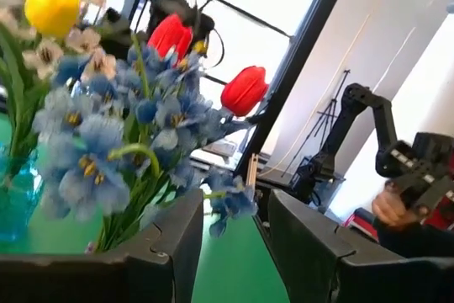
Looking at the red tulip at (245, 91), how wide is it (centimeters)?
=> 2.6 cm
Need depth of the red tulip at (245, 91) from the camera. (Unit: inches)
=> 8.4 in
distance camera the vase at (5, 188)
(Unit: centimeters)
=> 31.6 cm
